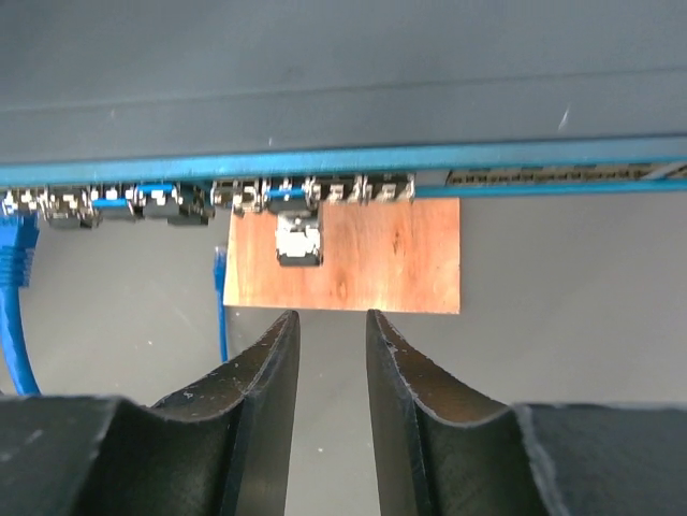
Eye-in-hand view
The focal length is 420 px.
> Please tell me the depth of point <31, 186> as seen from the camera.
12.3 cm
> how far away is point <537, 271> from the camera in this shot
39.1 cm
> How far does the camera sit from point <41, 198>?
12.6 cm
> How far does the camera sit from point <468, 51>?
10.5 cm
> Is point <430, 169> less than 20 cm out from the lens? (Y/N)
Y
